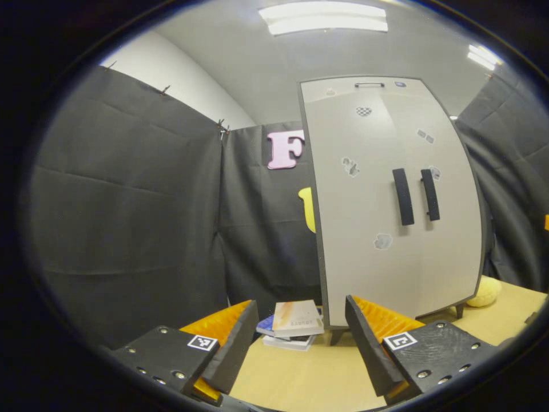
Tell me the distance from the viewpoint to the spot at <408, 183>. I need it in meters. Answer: 0.369 meters.
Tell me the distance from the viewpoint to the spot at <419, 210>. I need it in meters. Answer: 0.376 meters.
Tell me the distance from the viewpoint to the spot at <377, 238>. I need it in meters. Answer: 0.420 meters.
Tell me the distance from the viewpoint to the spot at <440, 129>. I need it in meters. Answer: 0.361 meters.
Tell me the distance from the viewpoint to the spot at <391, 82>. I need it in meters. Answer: 0.460 meters.
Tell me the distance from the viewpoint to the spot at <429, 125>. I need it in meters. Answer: 0.378 meters.
